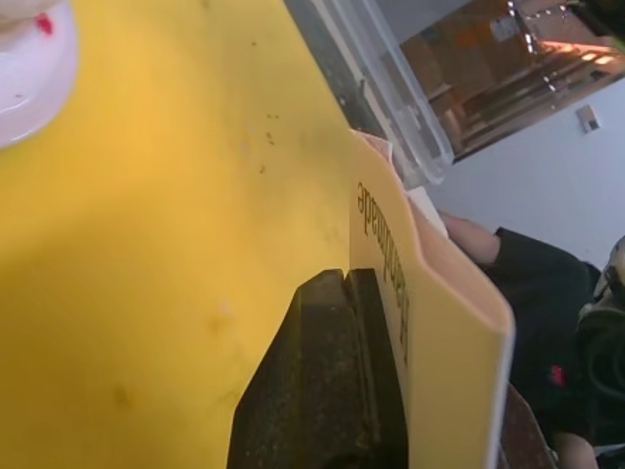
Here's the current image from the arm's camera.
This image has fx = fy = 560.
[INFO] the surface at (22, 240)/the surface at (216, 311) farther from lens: The surface at (216, 311).
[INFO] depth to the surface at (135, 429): 134 mm.
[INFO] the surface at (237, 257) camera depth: 212 mm.
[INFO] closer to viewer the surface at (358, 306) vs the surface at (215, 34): The surface at (358, 306).
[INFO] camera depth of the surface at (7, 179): 140 mm.
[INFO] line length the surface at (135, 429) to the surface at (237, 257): 88 mm.
